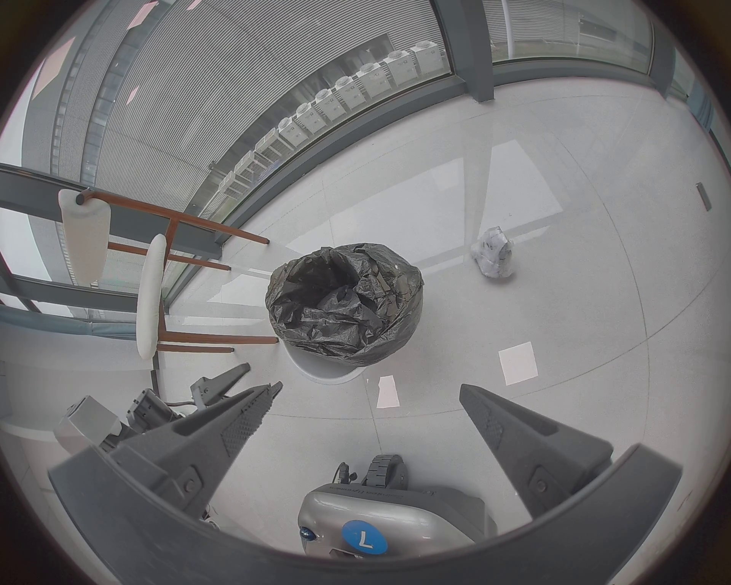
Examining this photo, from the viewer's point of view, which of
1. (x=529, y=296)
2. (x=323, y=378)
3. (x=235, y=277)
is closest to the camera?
(x=323, y=378)

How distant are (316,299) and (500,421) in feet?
1.026

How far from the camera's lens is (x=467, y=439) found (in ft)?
1.254

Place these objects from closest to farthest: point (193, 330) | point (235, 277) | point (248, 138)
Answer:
point (248, 138), point (235, 277), point (193, 330)

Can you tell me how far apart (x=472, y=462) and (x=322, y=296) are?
0.554m

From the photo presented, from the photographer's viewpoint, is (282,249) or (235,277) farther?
(235,277)

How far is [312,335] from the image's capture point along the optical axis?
27.1 cm

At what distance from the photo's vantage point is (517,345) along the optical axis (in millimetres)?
364

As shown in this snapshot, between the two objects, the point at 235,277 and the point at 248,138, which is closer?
the point at 248,138

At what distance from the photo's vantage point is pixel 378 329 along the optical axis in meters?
0.256

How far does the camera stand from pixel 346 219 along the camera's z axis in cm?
59.9

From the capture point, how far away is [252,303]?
2.574ft

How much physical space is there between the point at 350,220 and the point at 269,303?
0.378 metres

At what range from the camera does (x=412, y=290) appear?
26.3cm

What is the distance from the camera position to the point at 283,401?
659 mm

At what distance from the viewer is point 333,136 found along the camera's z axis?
59.7 cm

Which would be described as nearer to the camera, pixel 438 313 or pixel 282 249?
pixel 438 313

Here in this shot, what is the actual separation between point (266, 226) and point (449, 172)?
0.750 m

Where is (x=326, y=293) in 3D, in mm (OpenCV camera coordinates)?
(-68, -2, 347)

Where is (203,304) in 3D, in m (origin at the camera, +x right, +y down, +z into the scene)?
(-1.051, 0.063, 1.055)

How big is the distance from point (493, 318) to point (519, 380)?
161 millimetres

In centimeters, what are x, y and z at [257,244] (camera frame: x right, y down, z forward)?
(-48.4, -22.7, 80.9)

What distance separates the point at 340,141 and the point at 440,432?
97.1 centimetres
